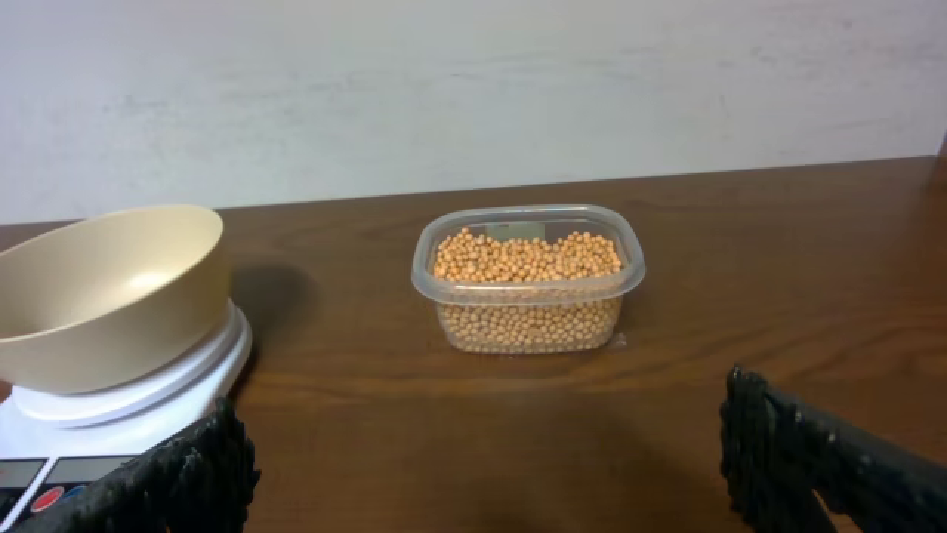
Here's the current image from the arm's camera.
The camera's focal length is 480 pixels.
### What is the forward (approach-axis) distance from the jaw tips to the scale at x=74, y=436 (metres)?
about 0.149 metres

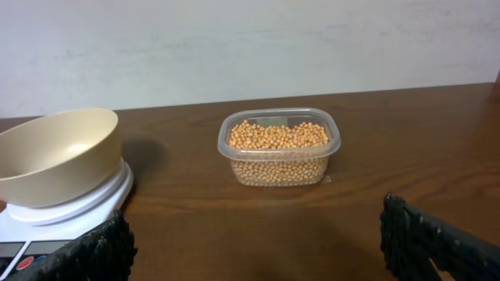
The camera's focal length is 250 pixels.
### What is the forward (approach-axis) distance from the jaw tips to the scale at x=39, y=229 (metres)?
about 0.150 metres

